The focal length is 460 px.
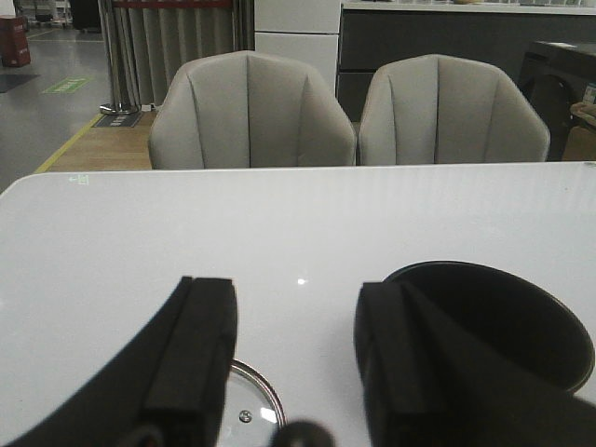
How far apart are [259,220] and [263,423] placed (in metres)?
0.363

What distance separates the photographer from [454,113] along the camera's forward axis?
120.9 centimetres

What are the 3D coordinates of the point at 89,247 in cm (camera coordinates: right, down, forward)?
(-28.7, 6.1, 63.1)

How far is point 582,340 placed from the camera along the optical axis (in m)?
0.360

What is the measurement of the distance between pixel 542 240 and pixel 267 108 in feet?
2.321

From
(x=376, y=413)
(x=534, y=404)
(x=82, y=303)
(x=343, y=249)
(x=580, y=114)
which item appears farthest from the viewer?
(x=580, y=114)

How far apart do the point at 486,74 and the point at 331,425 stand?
1.062 meters

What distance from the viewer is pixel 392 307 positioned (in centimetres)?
10.2

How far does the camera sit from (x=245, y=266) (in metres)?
0.598

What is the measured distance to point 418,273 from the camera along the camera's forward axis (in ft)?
1.484

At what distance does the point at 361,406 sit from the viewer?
40.6 centimetres

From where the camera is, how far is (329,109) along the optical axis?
111.0 centimetres

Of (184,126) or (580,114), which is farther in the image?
(580,114)

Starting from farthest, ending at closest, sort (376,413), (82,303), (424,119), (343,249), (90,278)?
1. (424,119)
2. (343,249)
3. (90,278)
4. (82,303)
5. (376,413)

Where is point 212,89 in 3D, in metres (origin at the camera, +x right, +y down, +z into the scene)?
(-0.209, -0.274, 1.111)

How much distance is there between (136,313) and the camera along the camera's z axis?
511 mm

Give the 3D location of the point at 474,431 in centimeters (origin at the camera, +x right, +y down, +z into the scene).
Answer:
(2.7, 3.5, 7.0)

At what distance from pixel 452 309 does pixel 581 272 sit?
26.2 cm

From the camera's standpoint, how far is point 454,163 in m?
1.232

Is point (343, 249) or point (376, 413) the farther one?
point (343, 249)

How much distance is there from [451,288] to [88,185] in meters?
0.632

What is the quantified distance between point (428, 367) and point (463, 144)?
1.218 m

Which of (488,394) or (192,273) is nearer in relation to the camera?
(488,394)
